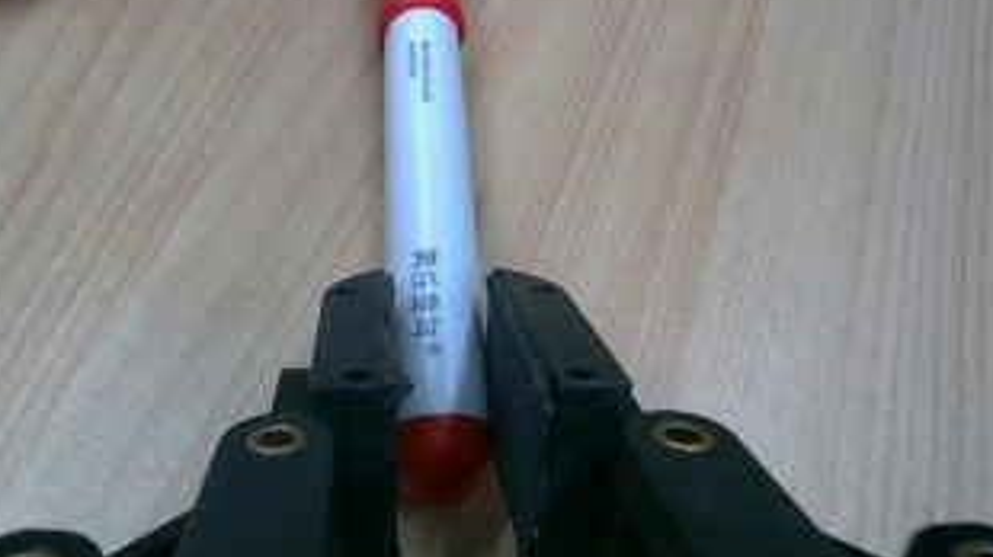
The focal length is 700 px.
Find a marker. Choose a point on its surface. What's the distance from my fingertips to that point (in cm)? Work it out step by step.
Where the fingertips would meet: at (427, 327), depth ≈ 10.8 cm
Marker: at (430, 216), depth ≈ 10.5 cm
Ahead = object depth − fingertip depth = 10.5 − 10.8 = -0.3 cm
Right of the fingertips ≈ 0.0 cm
Down from the fingertips ≈ -1.7 cm
Total distance = √(ahead² + right² + down²) = √((-0.3)² + 0.0² + (-1.7)²) = 1.7 cm
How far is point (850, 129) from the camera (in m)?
0.13
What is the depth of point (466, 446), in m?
0.09
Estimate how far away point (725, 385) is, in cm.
11.1
